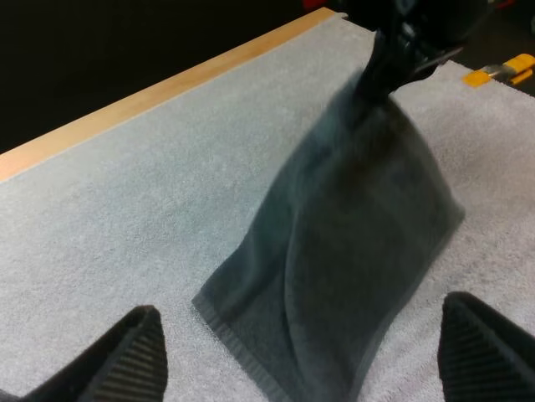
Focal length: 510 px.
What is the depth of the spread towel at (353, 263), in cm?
53.3
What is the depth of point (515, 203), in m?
0.542
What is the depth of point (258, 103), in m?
0.698
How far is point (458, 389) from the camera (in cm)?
9.2
